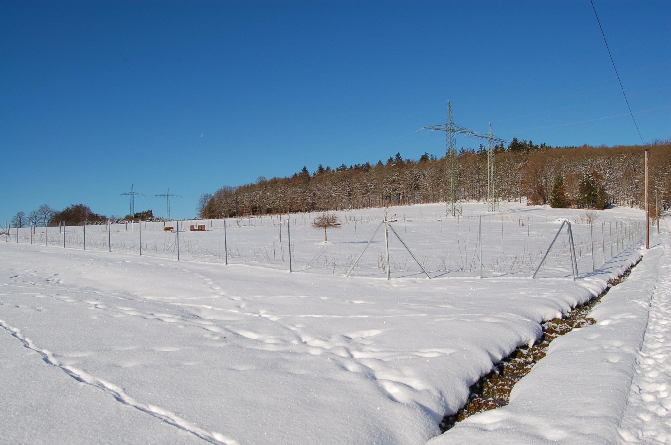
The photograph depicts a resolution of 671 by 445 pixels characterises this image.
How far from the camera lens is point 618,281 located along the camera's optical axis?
12203 millimetres

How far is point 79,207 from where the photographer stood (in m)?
65.2

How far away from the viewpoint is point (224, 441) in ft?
9.61

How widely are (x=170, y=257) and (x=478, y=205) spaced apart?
2188 inches

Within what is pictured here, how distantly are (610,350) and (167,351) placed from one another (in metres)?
5.46

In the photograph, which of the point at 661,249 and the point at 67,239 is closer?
the point at 661,249

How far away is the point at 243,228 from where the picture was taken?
35219 millimetres

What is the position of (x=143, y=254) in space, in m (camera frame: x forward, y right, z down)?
(16.09, -7.61, 1.26)

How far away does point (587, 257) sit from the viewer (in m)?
17.1

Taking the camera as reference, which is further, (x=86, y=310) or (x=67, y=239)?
(x=67, y=239)

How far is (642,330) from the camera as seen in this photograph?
5969 mm

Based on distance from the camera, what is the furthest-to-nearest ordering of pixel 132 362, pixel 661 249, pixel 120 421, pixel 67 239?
1. pixel 67 239
2. pixel 661 249
3. pixel 132 362
4. pixel 120 421

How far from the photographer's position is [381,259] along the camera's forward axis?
45.3ft

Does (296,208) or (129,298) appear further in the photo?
(296,208)

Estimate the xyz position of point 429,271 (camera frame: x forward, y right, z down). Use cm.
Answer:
(1227, 284, 147)

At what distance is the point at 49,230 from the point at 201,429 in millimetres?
44908

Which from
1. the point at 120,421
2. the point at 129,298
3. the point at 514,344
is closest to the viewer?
the point at 120,421

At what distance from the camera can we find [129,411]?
3244 millimetres

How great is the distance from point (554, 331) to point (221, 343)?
5400 mm

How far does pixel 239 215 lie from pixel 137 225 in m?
35.6

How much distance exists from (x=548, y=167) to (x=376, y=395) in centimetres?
7719

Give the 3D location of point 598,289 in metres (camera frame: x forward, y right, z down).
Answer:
(10.23, 6.65, 1.69)

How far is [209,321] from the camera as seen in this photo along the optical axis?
6480 mm
